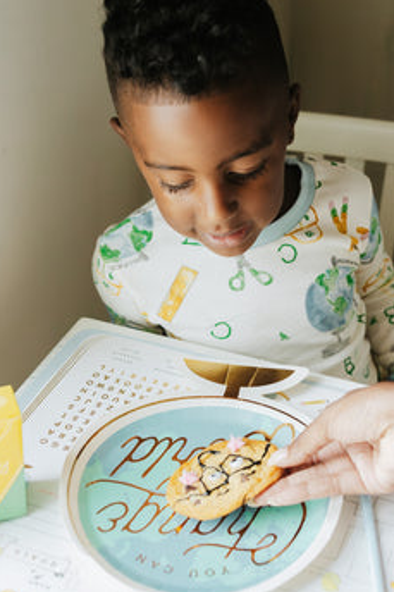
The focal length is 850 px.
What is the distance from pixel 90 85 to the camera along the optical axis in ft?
3.80

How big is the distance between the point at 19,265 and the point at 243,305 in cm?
30

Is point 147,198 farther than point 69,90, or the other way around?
point 147,198

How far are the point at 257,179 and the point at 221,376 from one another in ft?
0.71

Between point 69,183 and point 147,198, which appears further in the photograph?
point 147,198

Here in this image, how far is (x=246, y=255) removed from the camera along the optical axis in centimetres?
103

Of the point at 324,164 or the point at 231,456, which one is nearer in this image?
the point at 231,456

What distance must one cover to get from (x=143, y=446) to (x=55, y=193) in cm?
44

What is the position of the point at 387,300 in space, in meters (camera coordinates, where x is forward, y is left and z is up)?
(1.12, -0.25, -0.01)

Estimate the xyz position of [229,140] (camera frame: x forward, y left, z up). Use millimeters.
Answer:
(827, -32, 152)

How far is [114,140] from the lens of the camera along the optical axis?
4.09 feet

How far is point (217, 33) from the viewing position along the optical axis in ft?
2.64

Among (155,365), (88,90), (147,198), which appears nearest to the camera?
(155,365)

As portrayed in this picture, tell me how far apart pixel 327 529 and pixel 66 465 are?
0.82 ft

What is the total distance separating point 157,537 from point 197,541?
1.4 inches

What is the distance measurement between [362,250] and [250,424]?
1.00ft

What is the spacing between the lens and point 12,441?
746 mm

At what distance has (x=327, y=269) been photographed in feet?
3.41

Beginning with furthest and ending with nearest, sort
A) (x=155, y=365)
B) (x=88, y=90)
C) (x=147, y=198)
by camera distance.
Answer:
1. (x=147, y=198)
2. (x=88, y=90)
3. (x=155, y=365)

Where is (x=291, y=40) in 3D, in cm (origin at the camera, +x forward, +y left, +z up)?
(192, -22, 58)

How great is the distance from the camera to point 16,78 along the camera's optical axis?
3.33 feet

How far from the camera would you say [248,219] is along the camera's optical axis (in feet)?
2.99

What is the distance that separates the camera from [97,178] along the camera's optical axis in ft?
4.04
